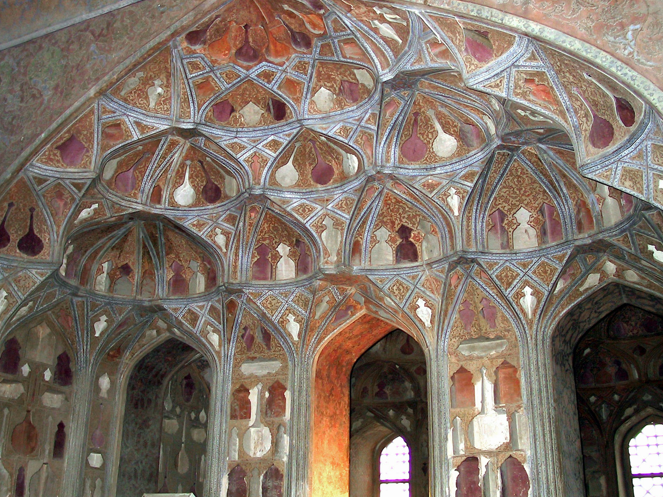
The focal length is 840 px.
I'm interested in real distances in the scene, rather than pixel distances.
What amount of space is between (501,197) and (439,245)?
3.58 ft

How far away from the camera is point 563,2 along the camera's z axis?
8.00 m

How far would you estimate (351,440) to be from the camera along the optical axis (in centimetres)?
1623

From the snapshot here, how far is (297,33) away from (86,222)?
403cm

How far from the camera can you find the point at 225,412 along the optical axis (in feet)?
40.5

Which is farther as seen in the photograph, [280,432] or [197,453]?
[197,453]

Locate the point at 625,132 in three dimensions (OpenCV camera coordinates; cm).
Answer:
(286, -112, 811)

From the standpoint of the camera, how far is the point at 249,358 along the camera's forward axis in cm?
1260

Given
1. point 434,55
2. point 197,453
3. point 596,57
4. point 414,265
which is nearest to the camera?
point 596,57

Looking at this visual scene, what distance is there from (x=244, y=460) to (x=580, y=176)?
20.0 feet

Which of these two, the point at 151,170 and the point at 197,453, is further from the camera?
the point at 197,453

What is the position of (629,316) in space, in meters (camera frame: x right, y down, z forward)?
(5.19, 1.18, 14.55)

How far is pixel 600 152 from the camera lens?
27.6 ft

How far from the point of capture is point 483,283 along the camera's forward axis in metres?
11.3

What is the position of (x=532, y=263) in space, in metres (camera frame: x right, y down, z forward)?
(2.66, 0.20, 11.04)

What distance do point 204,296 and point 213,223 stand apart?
1.17m

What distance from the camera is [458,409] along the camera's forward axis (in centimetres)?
1099

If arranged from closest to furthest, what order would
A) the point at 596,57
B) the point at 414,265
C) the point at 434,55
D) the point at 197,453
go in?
the point at 596,57
the point at 434,55
the point at 414,265
the point at 197,453

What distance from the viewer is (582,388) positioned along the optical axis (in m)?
14.9

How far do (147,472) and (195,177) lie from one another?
201 inches

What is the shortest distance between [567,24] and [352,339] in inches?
241

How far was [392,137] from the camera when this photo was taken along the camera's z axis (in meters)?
11.1

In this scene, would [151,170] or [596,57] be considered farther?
[151,170]
